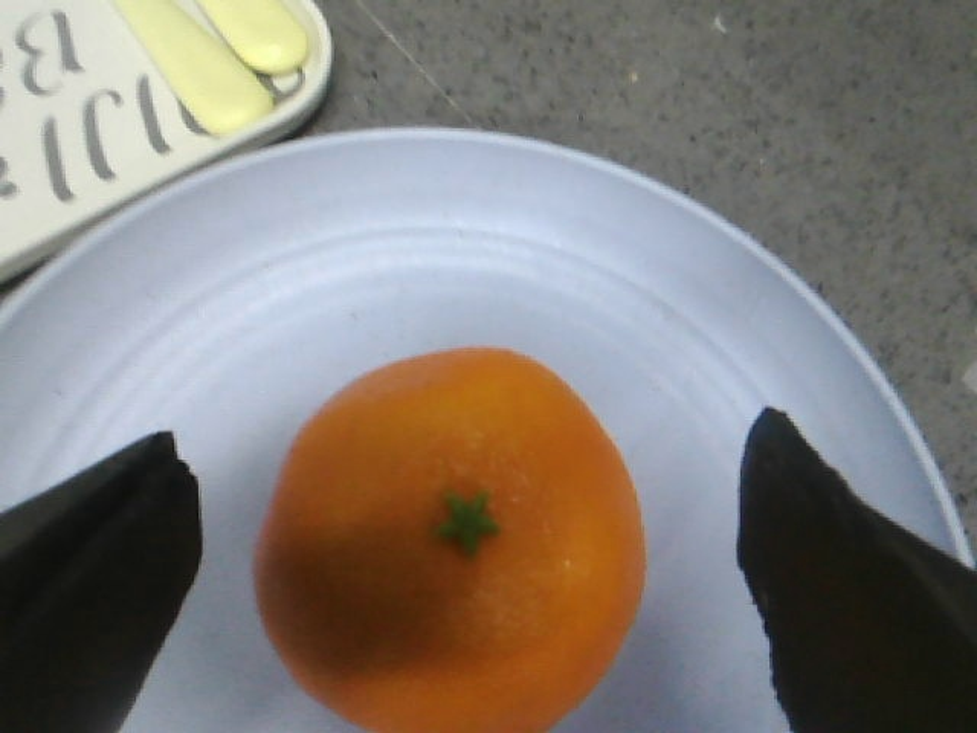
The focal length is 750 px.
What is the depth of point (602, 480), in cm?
13.5
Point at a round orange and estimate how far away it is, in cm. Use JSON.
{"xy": [449, 561], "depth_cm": 11.9}
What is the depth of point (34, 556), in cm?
6.9
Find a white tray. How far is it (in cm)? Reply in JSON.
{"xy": [96, 130], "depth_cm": 22.1}
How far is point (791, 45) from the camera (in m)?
0.265
